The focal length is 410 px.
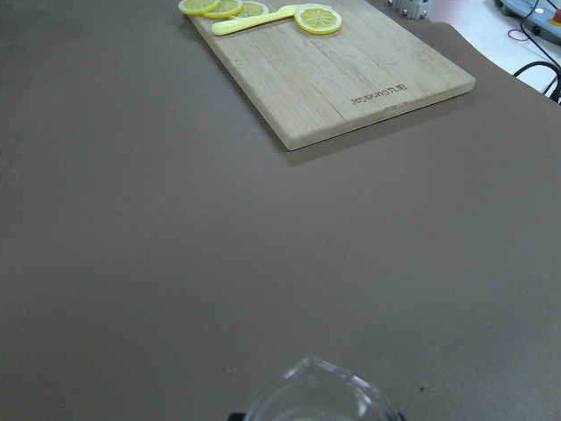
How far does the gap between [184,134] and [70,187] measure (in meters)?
0.12

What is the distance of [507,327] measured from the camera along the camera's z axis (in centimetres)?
29.1

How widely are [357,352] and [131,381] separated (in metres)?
0.15

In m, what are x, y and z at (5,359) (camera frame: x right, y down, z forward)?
(-0.181, 0.098, 0.269)

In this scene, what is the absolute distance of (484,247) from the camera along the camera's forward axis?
33.4 centimetres

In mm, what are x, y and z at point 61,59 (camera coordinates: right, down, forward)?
(-268, -186, 502)

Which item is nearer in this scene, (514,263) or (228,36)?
(514,263)

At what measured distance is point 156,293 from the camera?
302mm

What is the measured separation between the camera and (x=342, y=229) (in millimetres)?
344

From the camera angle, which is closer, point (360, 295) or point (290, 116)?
point (360, 295)

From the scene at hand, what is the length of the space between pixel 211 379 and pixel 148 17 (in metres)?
0.51

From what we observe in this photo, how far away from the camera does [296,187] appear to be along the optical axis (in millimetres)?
372

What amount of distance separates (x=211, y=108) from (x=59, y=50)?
23.4 cm

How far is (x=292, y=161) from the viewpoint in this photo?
39.5cm

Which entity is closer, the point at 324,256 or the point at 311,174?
the point at 324,256

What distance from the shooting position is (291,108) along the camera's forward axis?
421mm

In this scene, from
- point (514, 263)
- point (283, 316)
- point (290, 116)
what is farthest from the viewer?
point (290, 116)

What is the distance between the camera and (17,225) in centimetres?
33.9

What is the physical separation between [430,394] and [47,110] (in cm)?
44.5

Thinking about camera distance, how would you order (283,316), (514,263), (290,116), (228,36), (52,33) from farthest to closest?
(52,33) > (228,36) > (290,116) > (514,263) > (283,316)

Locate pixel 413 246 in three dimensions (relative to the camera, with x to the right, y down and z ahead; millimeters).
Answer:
(108, 30, 333)

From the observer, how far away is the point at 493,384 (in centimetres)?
26.6

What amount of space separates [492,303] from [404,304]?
6.5 centimetres
